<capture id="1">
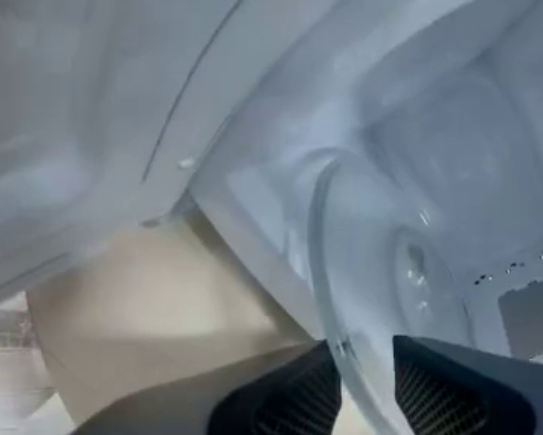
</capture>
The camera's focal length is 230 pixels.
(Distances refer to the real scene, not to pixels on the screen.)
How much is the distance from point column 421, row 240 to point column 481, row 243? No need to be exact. 157 mm
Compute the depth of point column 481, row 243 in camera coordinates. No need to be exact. It's roughly 238 mm from the lens.
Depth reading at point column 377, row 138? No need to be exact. Looks like 270 mm.
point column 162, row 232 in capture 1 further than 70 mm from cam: yes
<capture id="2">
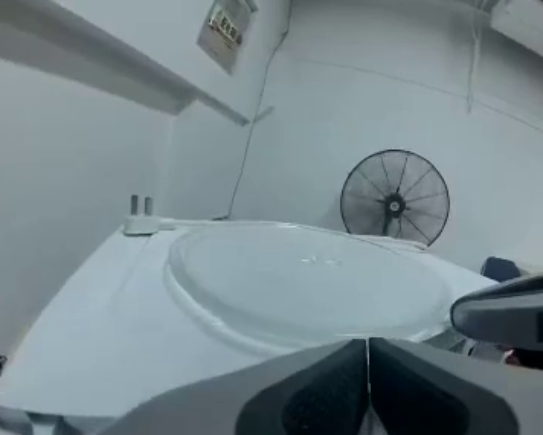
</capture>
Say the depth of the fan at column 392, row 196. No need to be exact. Roughly 1444 mm.
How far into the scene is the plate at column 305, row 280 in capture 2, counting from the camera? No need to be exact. About 176 mm from the camera.
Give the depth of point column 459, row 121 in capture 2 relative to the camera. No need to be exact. 1374 mm, roughly.
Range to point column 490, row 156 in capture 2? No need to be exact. Point column 490, row 156 in capture 2 sits about 1306 mm away.
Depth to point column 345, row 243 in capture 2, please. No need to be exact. Its depth is about 274 mm.
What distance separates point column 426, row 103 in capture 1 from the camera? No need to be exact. Close to 224 mm.
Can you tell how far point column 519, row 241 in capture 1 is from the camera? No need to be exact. It's roughly 198 mm from the lens.
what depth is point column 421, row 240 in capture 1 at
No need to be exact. The depth is 194 mm.
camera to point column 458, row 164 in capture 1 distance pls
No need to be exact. The depth is 228 mm.
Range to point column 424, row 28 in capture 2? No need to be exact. 1363 mm.
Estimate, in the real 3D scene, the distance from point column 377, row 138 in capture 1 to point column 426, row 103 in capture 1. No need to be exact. They're about 78 mm apart.
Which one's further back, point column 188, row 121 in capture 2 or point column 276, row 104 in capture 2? That's point column 276, row 104 in capture 2.
